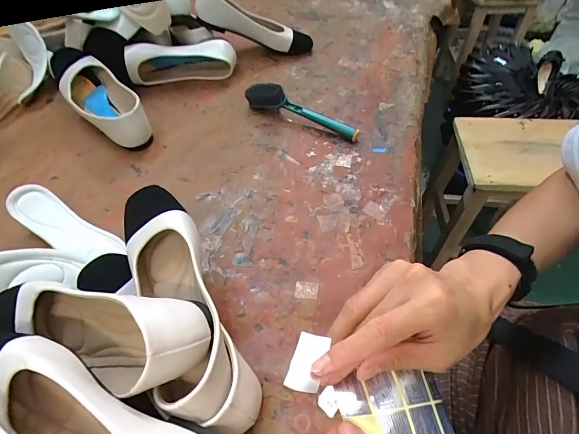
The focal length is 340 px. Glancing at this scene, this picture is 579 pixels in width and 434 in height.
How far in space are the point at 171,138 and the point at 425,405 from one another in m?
0.536

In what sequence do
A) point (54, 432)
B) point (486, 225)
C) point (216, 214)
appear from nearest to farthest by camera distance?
point (54, 432) < point (216, 214) < point (486, 225)

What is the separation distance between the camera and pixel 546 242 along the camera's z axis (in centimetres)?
32.2

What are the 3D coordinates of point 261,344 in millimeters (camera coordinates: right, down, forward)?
(-30, 139, 372)

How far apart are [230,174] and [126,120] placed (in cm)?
18.4

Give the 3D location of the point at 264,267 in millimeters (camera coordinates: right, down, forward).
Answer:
(-31, 63, 428)

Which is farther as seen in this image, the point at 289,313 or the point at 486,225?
the point at 486,225

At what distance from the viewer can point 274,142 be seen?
0.567m

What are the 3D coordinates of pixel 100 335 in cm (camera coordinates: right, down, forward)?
(-18.2, 11.4, 33.2)

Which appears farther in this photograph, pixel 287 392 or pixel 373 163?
pixel 373 163

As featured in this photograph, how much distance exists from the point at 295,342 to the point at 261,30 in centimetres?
65.4

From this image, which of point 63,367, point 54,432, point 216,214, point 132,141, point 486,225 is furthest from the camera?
point 486,225

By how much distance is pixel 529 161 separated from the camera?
779mm

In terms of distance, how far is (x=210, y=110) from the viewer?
629 millimetres

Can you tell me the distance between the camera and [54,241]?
0.452 metres

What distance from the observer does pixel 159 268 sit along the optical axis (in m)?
0.374

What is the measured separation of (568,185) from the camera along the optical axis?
33.4 centimetres

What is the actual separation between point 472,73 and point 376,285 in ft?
3.782

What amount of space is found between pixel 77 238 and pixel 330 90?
48.6 centimetres

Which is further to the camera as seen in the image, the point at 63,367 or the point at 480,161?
the point at 480,161

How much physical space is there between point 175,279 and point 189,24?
2.035ft

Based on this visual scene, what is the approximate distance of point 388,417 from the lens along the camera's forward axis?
0.213m

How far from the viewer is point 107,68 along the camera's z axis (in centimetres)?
59.4
